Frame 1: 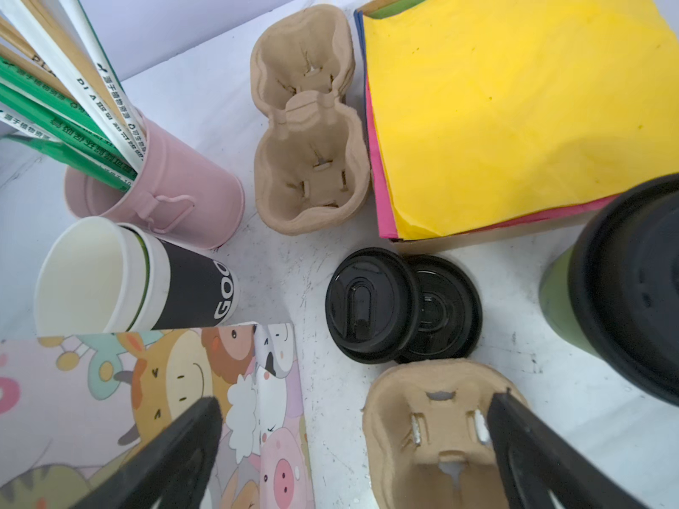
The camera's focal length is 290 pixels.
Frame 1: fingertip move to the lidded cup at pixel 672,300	0.12 m to the right; 0.03 m up; 0.02 m forward
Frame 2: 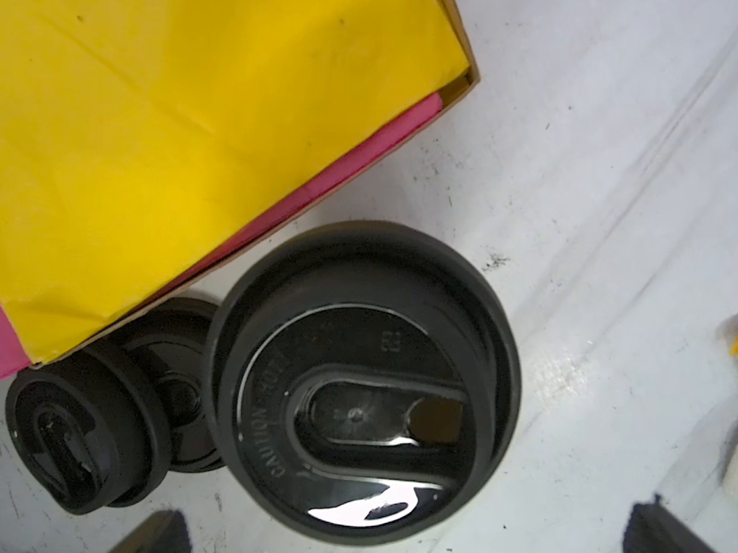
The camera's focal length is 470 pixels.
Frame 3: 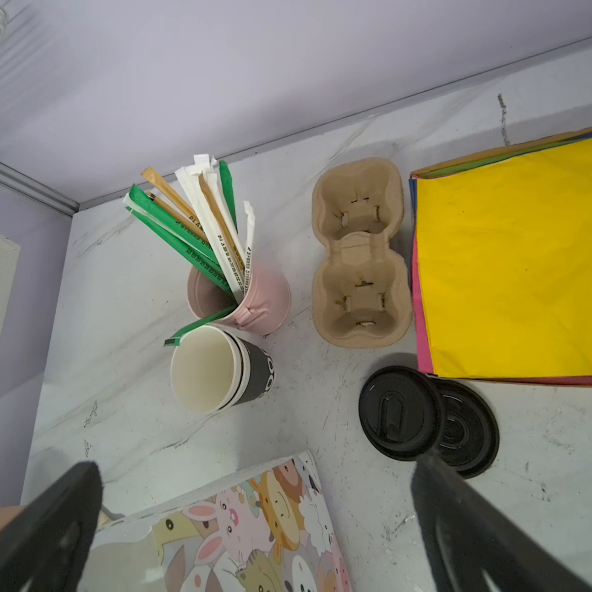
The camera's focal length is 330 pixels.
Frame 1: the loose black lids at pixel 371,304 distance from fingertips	0.13 m
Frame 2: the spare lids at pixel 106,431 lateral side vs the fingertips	Left
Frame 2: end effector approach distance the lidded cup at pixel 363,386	0.03 m
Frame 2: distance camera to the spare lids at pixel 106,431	0.21 m
